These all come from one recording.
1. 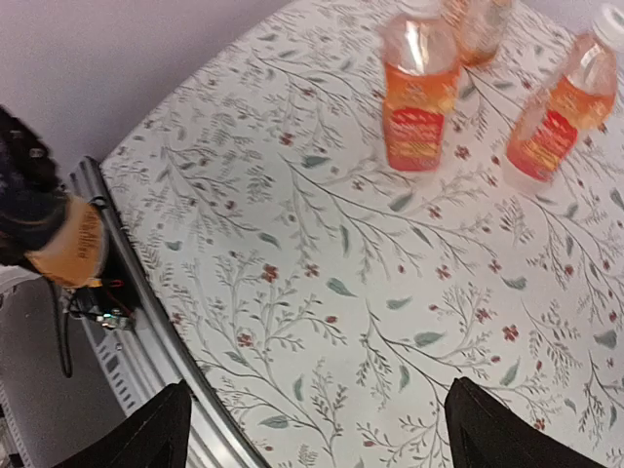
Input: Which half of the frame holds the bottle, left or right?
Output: Right
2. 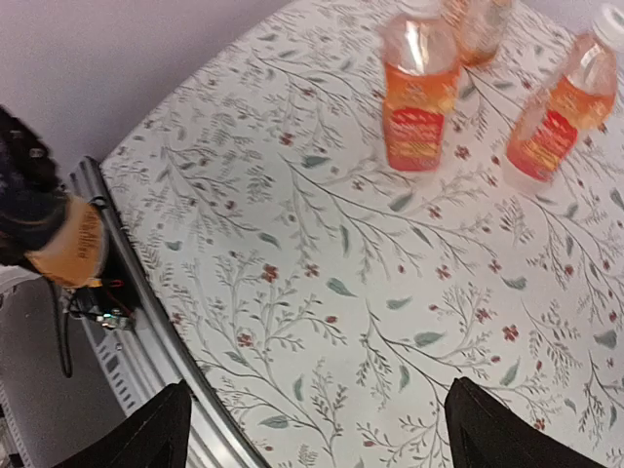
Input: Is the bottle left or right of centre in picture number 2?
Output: Right
